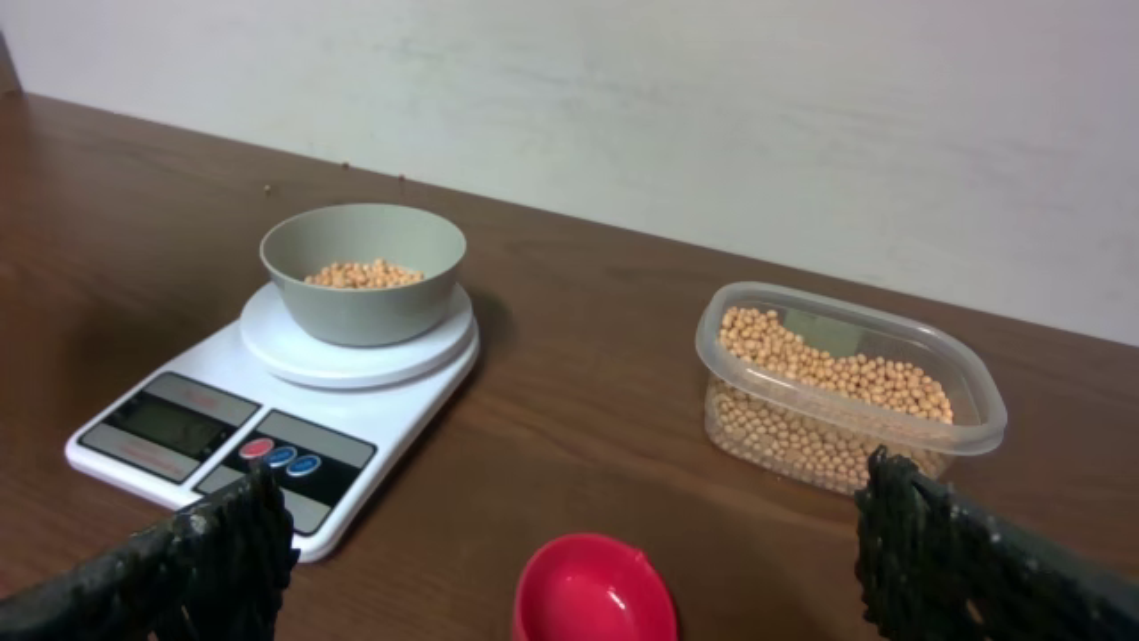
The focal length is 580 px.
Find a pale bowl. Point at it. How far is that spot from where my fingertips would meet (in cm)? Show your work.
Where the fingertips would meet: at (562, 529), depth ≈ 9.5 cm
Pale bowl: at (365, 307), depth ≈ 30.8 cm
Forward = object depth - fingertip depth = 30.8 - 9.5 = 21.3 cm
Right of the fingertips ≈ -10.6 cm
Down from the fingertips ≈ -4.0 cm
Distance = sqrt(forward^2 + right^2 + down^2) = sqrt(21.3^2 + (-10.6)^2 + (-4.0)^2) = 24.1 cm
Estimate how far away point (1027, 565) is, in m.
0.061
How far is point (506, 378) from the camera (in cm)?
38.0
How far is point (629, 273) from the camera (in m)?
0.529
